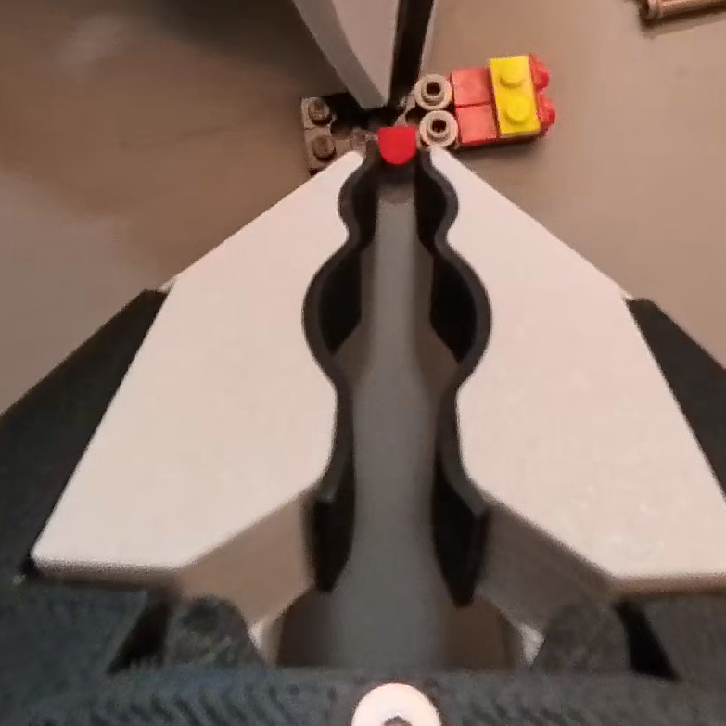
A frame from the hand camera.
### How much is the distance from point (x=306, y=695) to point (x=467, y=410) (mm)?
Somewhere around 33 millimetres.

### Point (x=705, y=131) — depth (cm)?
About 14.8 centimetres from the camera.

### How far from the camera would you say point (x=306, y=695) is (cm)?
5.8 centimetres or so.

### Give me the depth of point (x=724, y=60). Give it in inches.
Depth: 5.8 inches.

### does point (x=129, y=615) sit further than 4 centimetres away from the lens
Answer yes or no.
Yes

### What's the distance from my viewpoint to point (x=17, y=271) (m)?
It's 0.161 metres away.

